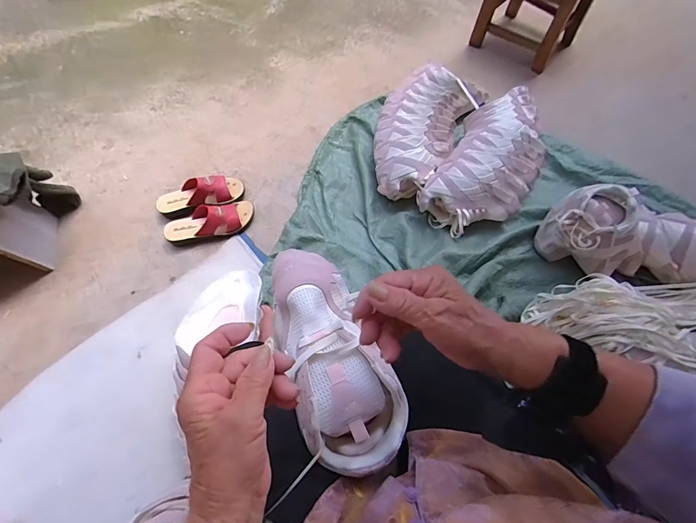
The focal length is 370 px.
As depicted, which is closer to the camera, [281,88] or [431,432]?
[431,432]

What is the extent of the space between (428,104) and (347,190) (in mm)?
331

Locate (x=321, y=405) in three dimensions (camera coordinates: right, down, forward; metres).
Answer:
(-0.028, 0.155, 0.394)

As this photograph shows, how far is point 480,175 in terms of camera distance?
3.007 feet

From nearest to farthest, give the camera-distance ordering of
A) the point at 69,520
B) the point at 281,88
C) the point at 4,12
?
the point at 69,520 → the point at 281,88 → the point at 4,12

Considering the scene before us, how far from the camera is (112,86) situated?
129.9cm

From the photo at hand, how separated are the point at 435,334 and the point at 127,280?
2.991 ft

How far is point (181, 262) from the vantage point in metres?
0.95

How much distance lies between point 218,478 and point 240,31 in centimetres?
162.5

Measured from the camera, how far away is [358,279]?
913 millimetres

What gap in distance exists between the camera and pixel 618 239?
30.15 inches

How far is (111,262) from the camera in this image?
0.95m

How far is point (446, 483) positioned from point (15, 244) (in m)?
1.05

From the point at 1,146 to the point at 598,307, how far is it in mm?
1707

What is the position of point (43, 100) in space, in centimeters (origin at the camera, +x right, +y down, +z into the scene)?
(-105.0, -55.5, 125.8)

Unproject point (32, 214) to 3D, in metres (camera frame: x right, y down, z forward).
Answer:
(-0.798, -0.120, 0.924)

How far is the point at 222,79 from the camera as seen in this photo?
128.3 cm

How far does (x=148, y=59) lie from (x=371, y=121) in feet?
3.01

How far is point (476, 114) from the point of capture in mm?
1064

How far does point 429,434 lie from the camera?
414 mm

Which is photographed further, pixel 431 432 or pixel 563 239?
pixel 563 239

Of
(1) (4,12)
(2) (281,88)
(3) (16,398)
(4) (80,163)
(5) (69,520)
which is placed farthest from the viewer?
(1) (4,12)
